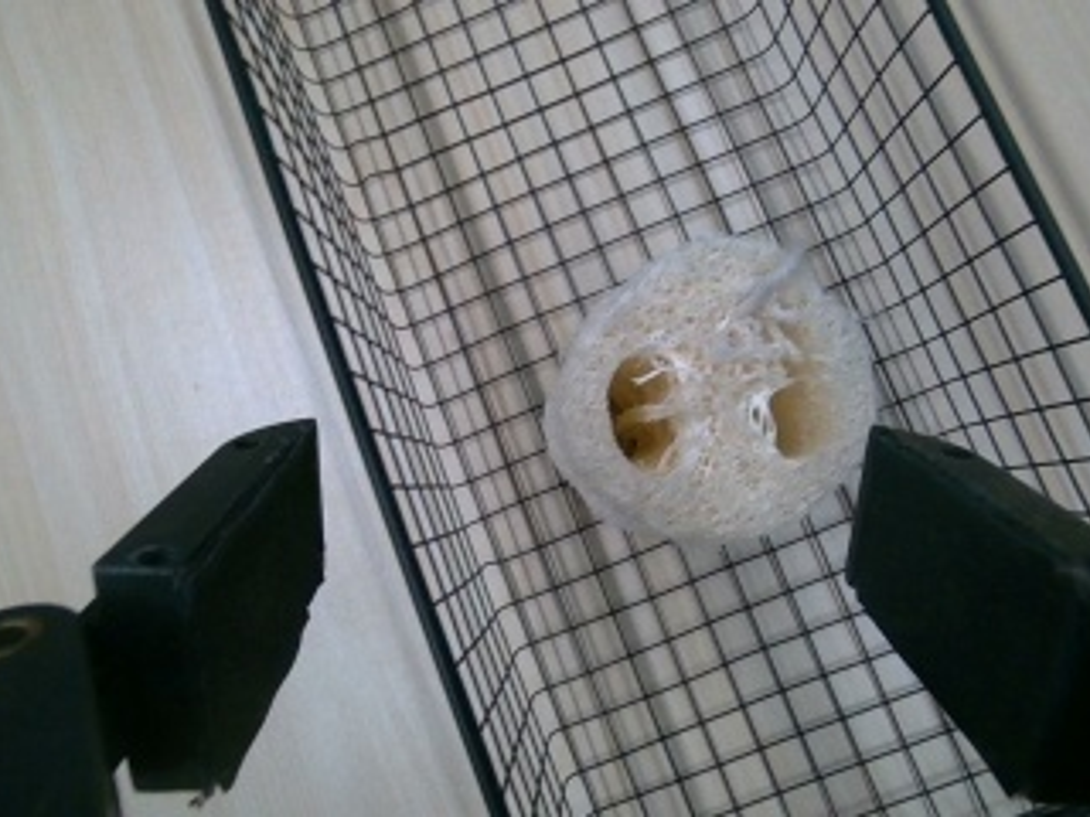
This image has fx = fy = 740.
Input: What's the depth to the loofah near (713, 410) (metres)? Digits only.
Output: 0.148
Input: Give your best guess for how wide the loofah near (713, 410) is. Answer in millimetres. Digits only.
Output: 64
